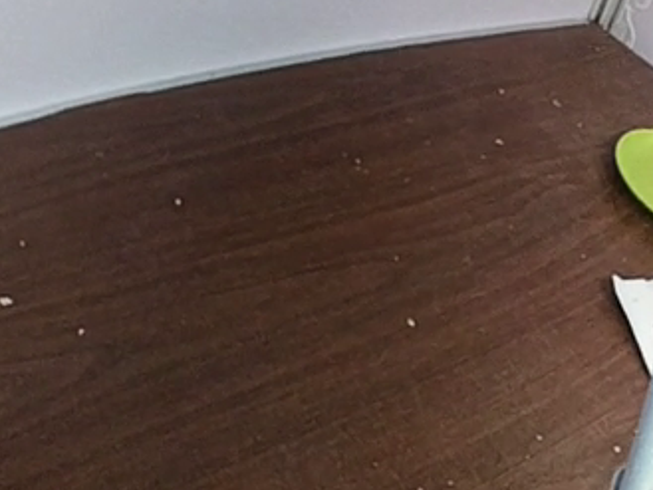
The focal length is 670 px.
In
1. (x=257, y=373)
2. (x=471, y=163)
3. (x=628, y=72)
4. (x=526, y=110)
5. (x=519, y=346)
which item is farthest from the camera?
(x=628, y=72)

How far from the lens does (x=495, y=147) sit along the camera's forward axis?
55.8 centimetres

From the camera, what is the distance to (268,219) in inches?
18.02

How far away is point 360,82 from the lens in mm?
596

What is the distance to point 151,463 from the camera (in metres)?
0.325

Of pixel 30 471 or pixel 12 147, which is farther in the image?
pixel 12 147

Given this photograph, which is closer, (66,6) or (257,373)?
(257,373)

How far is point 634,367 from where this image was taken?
0.411 m

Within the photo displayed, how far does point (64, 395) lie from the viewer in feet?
1.123

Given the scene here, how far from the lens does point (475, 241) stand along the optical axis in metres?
0.473

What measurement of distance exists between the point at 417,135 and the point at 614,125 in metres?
0.224

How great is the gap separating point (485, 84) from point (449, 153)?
13.4 cm

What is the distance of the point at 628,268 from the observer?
47.8 centimetres

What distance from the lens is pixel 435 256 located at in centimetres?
45.7

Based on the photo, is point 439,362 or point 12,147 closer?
point 439,362

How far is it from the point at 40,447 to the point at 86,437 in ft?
0.084

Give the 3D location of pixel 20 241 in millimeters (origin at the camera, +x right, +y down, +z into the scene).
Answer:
(-202, -2, 410)

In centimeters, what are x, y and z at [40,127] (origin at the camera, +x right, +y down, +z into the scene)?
(-22.6, -9.1, 49.0)

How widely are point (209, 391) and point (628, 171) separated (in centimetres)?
40.5

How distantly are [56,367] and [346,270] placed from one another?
0.193m

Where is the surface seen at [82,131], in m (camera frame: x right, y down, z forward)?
(-0.191, -0.088, 0.494)

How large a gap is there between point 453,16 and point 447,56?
79 mm

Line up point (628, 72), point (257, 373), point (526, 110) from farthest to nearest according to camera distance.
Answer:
point (628, 72) → point (526, 110) → point (257, 373)
